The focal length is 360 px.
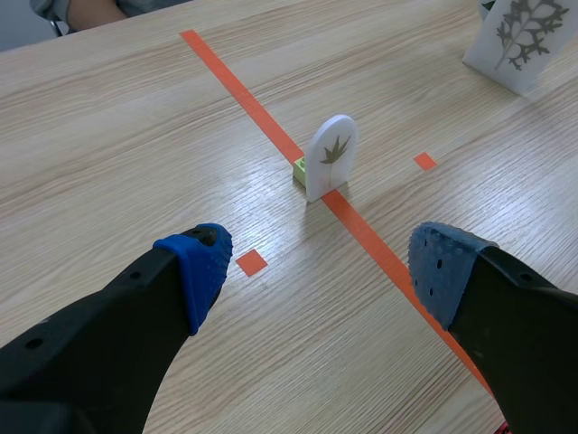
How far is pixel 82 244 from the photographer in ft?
1.000

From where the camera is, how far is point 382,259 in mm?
313

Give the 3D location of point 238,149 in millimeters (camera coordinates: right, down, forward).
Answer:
(-54, -76, 362)

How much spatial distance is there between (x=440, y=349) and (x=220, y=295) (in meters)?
0.180

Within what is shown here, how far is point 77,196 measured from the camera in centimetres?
32.6

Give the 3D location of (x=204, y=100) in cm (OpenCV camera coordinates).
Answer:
(-9.7, -13.6, 39.2)

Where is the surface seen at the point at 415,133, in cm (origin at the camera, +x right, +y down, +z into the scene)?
(13.5, -9.8, 38.5)

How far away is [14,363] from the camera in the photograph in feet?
0.200

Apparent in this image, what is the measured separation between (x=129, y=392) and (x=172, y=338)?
0.020 meters

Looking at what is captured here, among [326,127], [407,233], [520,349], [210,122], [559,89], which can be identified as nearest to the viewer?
[520,349]

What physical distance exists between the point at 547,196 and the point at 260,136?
29.8 cm

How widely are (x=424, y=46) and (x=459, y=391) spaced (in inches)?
16.04

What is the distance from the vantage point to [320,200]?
339 mm

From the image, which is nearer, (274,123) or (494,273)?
(494,273)

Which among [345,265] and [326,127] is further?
[345,265]

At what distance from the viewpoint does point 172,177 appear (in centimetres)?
34.2

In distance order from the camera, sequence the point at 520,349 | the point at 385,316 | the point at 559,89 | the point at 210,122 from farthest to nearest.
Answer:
the point at 559,89 → the point at 210,122 → the point at 385,316 → the point at 520,349

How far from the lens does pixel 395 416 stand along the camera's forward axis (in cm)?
25.4

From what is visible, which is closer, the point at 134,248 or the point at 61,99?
the point at 134,248

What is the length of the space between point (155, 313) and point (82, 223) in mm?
269

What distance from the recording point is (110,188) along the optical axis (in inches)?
13.10

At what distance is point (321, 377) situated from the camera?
26.5 centimetres

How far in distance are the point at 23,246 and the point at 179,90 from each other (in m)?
0.220
